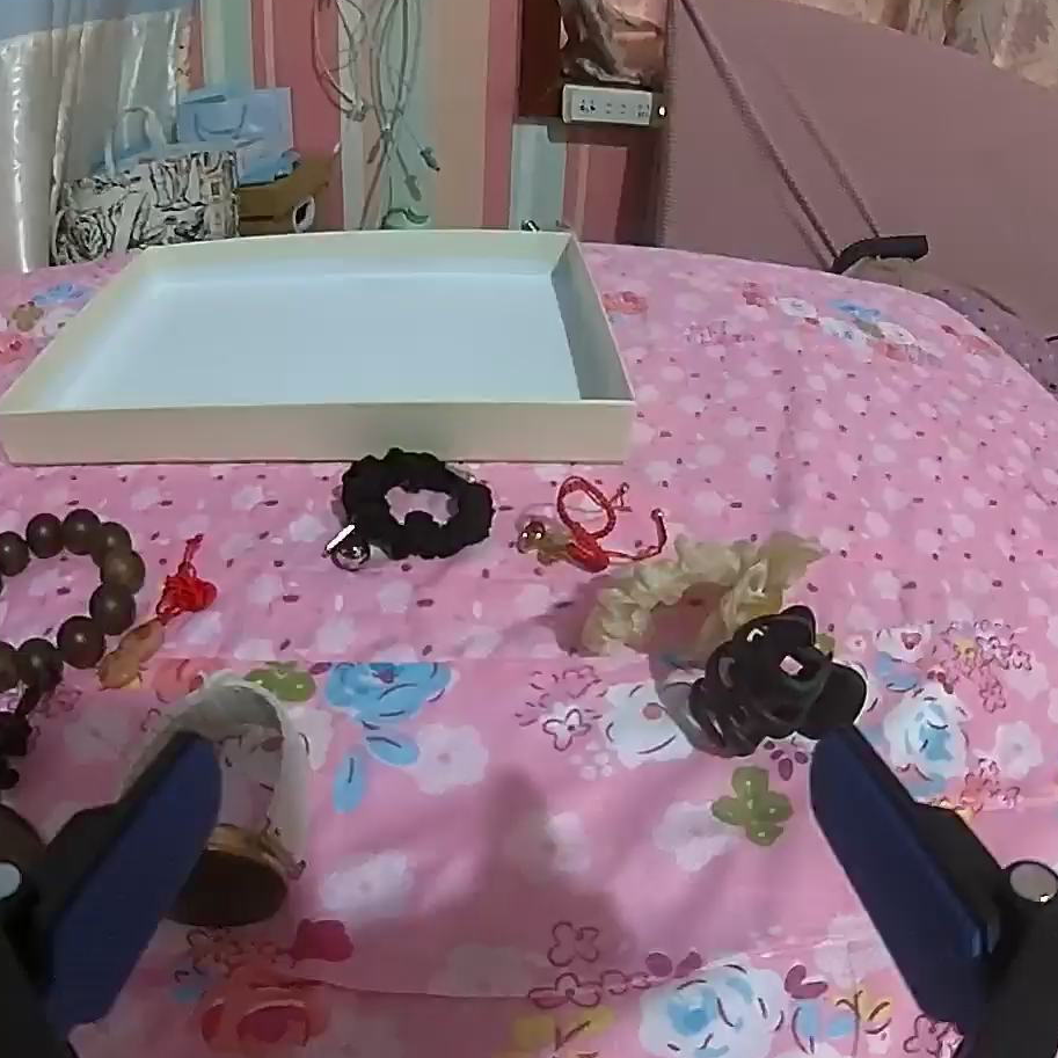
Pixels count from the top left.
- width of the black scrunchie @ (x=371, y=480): 62 millimetres
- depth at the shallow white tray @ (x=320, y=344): 415 millimetres
